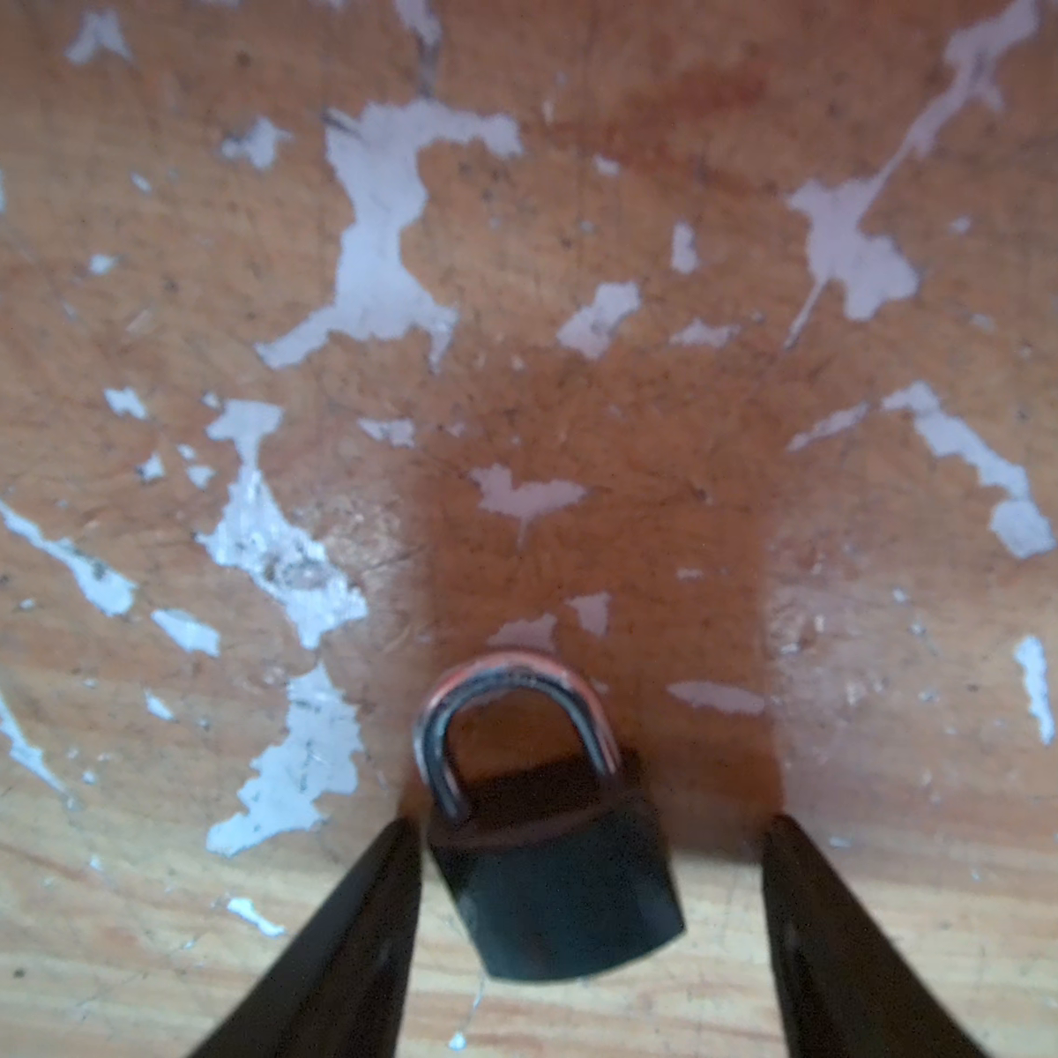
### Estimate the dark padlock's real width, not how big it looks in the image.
about 3.2cm

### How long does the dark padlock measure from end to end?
about 4.6cm

